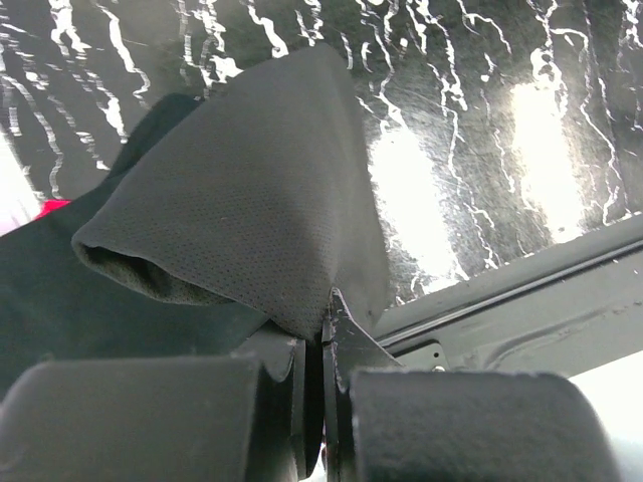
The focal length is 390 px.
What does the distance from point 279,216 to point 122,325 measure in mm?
264

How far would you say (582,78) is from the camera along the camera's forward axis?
399mm

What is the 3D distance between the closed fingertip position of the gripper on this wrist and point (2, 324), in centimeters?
30.6

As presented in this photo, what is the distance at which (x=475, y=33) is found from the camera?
1.273 feet

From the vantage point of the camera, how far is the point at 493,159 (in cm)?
41.3

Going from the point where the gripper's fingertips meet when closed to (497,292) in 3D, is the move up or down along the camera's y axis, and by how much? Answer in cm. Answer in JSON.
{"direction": "down", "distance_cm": 3.5}

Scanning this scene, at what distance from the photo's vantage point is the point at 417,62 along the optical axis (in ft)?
1.285

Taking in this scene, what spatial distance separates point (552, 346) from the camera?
17.81 inches

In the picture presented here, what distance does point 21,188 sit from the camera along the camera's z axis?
15.85 inches

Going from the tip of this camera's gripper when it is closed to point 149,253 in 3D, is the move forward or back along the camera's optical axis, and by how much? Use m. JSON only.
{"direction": "back", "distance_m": 0.044}

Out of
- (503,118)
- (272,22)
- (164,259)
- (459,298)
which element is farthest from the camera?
(459,298)

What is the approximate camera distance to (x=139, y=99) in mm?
390

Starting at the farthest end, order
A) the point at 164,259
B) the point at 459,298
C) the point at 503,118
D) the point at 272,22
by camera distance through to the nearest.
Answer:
the point at 459,298, the point at 503,118, the point at 272,22, the point at 164,259

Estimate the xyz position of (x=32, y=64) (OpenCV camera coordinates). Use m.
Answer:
(-0.285, -0.177, 0.380)

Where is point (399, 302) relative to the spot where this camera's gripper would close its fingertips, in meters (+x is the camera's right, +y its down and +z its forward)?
(0.088, 0.046, 0.292)

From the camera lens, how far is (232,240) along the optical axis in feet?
0.373

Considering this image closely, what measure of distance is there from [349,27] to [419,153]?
143 millimetres

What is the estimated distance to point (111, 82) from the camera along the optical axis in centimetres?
38.6

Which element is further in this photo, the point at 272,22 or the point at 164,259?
the point at 272,22

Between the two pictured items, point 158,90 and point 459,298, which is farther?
point 459,298

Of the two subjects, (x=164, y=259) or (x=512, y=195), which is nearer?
(x=164, y=259)

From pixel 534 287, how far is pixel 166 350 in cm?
39.2

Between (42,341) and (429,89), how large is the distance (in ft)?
1.376

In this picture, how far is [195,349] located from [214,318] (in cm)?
2.9

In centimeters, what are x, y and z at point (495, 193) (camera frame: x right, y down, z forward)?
(18.6, -5.5, 42.0)

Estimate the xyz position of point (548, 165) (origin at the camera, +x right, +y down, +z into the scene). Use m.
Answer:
(0.241, -0.085, 0.416)

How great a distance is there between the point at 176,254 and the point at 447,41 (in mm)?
386
